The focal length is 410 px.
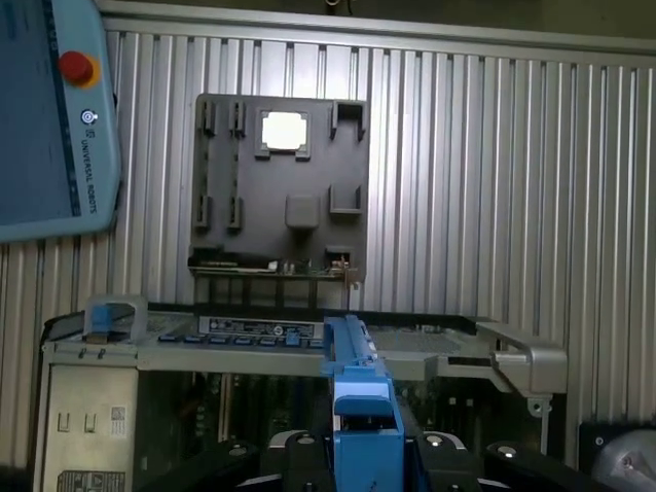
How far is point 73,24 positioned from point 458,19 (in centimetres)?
128.9

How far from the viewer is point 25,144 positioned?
0.438m

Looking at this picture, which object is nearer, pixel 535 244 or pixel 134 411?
pixel 134 411

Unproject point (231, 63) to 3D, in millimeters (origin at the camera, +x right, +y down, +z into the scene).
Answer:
(-115, -218, 483)

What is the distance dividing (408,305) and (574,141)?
11.61 inches

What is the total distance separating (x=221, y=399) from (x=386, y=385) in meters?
0.385

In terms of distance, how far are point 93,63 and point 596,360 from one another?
67.9 cm

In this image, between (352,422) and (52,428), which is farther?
(52,428)

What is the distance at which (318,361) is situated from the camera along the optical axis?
311 mm

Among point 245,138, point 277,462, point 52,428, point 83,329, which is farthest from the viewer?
point 245,138

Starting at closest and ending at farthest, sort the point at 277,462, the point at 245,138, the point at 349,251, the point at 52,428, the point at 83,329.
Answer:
the point at 277,462 → the point at 52,428 → the point at 83,329 → the point at 349,251 → the point at 245,138

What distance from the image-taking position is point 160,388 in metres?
0.356

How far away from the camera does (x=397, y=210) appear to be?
489 millimetres

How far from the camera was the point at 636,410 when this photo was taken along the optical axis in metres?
0.496

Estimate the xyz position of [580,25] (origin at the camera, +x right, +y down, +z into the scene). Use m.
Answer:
(0.878, -0.768, 1.403)

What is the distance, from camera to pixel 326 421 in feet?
0.367

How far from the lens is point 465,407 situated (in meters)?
0.465

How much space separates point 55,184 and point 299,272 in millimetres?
288

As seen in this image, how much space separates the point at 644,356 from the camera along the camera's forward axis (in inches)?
19.62

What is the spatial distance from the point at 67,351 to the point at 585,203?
0.574 meters

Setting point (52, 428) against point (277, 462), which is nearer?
point (277, 462)

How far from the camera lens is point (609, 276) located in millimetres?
500

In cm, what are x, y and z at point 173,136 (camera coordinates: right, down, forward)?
(-18.2, -12.9, 47.5)
